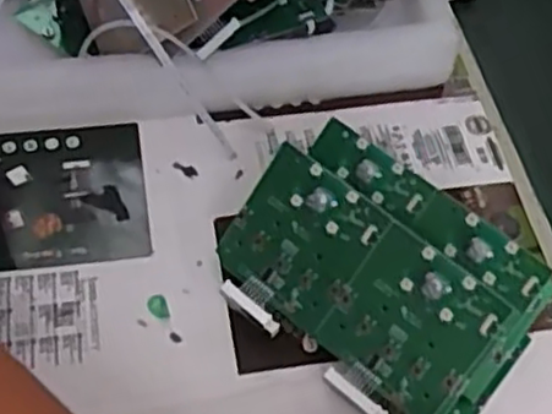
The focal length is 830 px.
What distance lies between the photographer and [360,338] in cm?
45.3

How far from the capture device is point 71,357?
468mm

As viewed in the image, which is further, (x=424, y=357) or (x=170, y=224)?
(x=170, y=224)

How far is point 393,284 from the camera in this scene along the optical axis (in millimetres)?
444

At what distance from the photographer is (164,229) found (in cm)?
51.7

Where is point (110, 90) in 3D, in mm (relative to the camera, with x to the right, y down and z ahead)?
(-108, -77, 534)

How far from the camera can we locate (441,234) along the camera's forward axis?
46.8cm

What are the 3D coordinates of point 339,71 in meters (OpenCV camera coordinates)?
(0.043, -0.094, 0.569)

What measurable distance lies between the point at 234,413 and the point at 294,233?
10.4 centimetres

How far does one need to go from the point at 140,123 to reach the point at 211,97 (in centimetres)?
5.2

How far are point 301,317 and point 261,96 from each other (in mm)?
169

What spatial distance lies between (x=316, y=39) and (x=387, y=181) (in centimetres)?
12.8

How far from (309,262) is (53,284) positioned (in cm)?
15.3

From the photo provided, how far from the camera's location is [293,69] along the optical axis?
559mm

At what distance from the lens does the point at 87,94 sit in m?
0.53

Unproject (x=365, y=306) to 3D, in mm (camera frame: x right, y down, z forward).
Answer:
(47, 52, 450)

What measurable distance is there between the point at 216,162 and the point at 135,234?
0.07m

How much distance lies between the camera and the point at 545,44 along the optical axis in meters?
0.68

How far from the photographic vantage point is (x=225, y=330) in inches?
19.07

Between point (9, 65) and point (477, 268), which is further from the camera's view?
point (9, 65)
